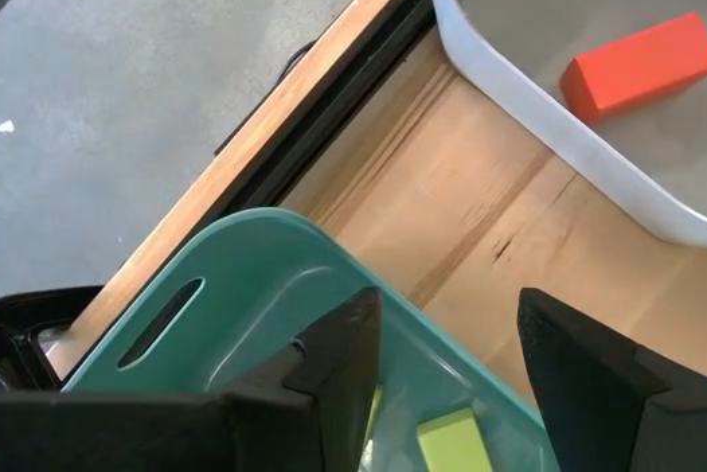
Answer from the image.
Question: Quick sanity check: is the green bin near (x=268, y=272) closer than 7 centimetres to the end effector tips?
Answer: no

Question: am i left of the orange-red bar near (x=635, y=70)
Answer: yes

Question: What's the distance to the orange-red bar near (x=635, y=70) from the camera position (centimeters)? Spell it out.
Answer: twenty centimetres

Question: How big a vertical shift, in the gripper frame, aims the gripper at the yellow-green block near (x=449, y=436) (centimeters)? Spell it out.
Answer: ten centimetres down

